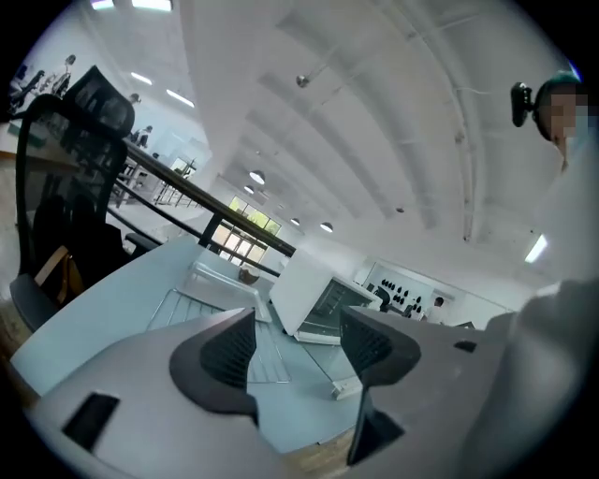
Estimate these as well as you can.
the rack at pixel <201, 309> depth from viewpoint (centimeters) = 31.2
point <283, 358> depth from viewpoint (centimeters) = 31.1
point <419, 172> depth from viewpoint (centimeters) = 230.8
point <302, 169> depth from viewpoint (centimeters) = 434.3
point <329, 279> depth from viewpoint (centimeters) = 42.0
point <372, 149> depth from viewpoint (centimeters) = 257.1
